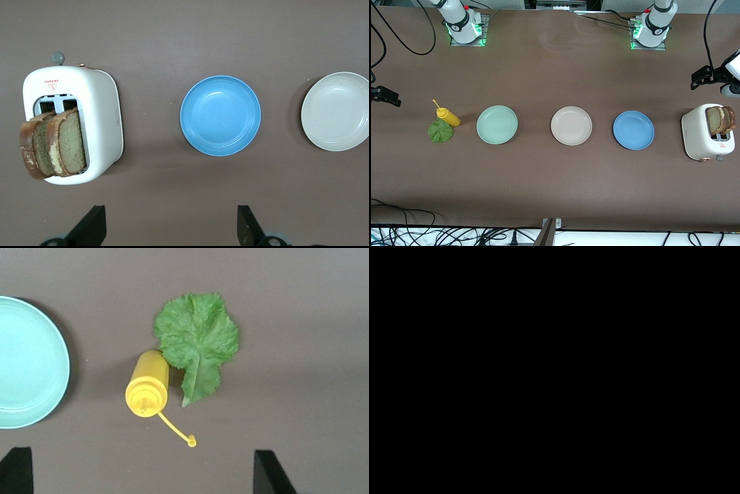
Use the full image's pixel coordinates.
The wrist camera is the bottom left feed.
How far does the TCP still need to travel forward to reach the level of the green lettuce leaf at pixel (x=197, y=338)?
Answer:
37.9 centimetres
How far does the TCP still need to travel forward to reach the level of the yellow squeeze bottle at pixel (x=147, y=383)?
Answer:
25.4 centimetres
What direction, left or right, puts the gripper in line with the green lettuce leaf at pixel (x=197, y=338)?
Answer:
Right
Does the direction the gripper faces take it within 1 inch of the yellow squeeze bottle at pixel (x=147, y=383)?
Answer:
Nope
